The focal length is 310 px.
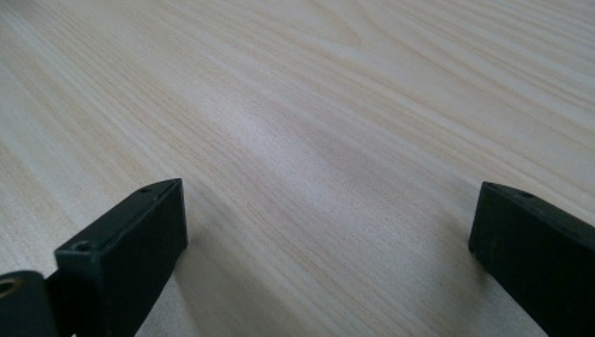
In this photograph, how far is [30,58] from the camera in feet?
0.448

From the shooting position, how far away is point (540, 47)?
0.139 m

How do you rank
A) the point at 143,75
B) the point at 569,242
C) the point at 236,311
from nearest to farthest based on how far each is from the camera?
the point at 569,242
the point at 236,311
the point at 143,75

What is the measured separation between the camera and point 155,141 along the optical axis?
4.58 inches

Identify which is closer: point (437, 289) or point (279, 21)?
point (437, 289)

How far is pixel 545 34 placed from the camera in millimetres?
142

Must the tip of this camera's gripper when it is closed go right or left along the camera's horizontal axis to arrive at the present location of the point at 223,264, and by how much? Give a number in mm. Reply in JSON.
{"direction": "left", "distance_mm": 32}

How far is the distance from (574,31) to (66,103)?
0.230 m

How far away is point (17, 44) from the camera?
0.141 m

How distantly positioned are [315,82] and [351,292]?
0.274 ft

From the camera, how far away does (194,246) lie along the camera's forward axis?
0.323 ft

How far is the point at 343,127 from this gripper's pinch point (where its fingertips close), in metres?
0.027

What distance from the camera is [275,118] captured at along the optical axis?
0.121m

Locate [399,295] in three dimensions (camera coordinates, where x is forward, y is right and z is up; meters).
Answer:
(0.092, 0.031, -0.038)

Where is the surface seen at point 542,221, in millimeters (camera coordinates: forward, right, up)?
(65, 53, -11)

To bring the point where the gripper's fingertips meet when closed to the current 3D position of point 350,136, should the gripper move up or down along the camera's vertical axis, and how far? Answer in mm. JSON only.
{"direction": "up", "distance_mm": 21}

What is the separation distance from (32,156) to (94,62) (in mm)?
49

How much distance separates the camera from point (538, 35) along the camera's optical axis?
14.2 cm

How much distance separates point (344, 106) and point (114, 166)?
0.091 m

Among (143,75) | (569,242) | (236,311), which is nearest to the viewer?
(569,242)

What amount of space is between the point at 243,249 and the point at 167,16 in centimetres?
12.2

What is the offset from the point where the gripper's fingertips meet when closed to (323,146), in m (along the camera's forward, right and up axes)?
(0.003, 0.001, 0.017)

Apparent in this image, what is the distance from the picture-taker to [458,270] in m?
0.095

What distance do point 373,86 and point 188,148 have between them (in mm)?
79

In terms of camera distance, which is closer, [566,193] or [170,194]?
[170,194]

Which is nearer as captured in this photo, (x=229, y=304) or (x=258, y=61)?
(x=229, y=304)

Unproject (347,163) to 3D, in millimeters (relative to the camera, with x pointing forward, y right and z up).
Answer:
(112, 19, 2)
